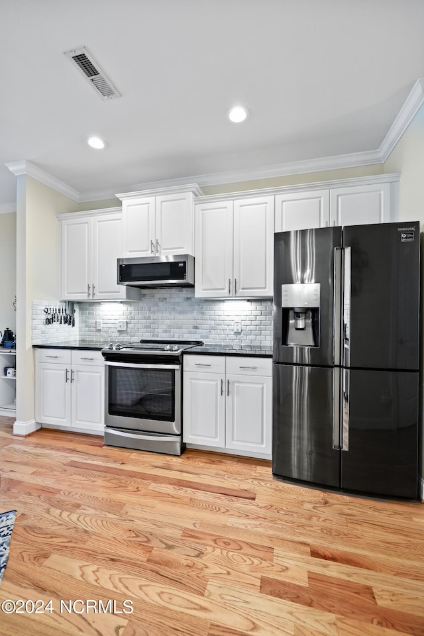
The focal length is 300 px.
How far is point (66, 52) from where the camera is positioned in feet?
5.90

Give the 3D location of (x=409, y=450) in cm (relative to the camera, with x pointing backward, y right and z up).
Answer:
(-207, 134, -90)

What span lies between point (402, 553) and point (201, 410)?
5.47ft

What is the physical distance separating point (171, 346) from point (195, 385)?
471 mm

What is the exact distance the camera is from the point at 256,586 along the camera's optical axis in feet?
4.66

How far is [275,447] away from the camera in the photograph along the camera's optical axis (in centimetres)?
237

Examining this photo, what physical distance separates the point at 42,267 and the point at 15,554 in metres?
2.71

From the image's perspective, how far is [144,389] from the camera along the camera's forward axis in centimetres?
292

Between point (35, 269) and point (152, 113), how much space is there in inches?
80.6

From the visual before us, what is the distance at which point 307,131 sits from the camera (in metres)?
2.56

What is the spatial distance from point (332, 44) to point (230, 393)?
8.18 ft

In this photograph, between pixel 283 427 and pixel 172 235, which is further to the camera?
pixel 172 235

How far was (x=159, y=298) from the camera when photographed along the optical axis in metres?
3.60

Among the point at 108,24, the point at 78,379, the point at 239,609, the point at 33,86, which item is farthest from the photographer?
the point at 78,379

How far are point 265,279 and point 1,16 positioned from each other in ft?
7.88

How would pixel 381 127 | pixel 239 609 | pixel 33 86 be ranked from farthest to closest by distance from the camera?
pixel 381 127 → pixel 33 86 → pixel 239 609

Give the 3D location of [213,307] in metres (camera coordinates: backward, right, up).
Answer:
(-3.39, 0.02, 0.12)

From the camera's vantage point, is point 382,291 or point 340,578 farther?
point 382,291

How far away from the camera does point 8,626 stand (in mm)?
1236

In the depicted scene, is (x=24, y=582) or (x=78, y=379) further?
(x=78, y=379)

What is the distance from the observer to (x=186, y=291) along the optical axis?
11.5ft

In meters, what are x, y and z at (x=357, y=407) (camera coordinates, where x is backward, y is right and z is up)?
(-2.15, 1.03, -0.63)

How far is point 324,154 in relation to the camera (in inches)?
116
